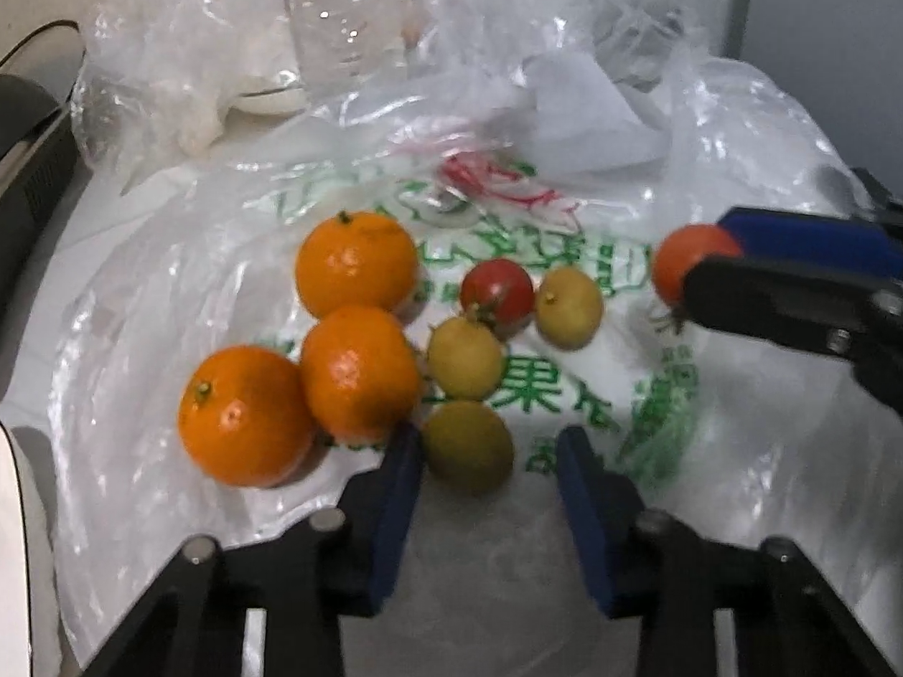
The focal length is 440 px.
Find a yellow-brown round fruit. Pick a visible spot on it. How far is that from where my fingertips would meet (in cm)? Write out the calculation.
Where the fingertips would meet: pixel (485, 444), depth ≈ 13.1 cm
Yellow-brown round fruit: pixel (568, 308), depth ≈ 13.9 cm
Ahead = object depth - fingertip depth = 13.9 - 13.1 = 0.8 cm
Right of the fingertips ≈ 2.6 cm
Down from the fingertips ≈ -4.2 cm
Distance = √(ahead² + right² + down²) = √(0.8² + 2.6² + (-4.2)²) = 5.0 cm
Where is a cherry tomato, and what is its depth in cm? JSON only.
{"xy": [691, 242], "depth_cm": 10.2}
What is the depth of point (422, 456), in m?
0.115
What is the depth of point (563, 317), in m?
0.140
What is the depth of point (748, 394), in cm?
13.4
